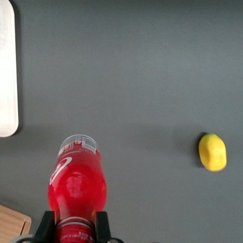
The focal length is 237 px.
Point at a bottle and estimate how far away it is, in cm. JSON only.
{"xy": [76, 189], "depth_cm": 17.4}
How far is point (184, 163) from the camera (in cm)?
54.5
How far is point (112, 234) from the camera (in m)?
0.621
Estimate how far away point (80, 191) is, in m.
0.174
